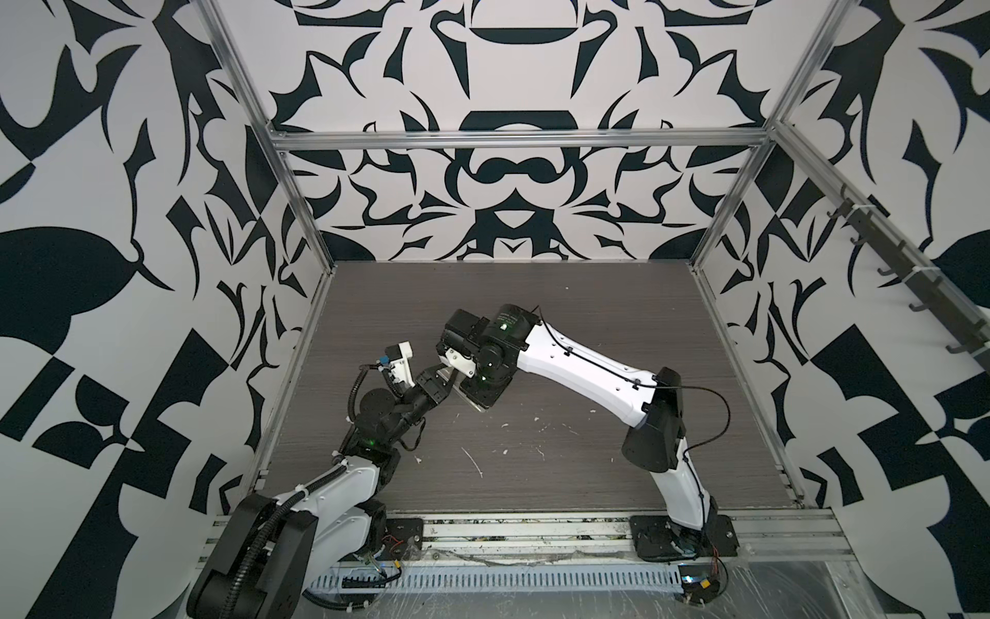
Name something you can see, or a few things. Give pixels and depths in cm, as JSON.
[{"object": "white slotted cable duct", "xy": [432, 579], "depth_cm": 71.6}, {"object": "small green circuit board", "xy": [699, 583], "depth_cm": 71.7}, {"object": "aluminium base rail", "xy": [776, 538], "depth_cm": 77.4}]
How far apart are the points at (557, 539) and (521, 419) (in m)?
0.250
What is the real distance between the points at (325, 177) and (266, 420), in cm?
63.5
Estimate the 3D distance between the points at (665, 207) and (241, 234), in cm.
109.1
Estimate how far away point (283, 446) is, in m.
0.889
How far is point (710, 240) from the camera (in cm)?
118.4
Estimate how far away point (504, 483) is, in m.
0.823
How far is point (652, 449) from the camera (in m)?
0.501
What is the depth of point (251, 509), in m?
0.444
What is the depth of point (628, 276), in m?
1.242
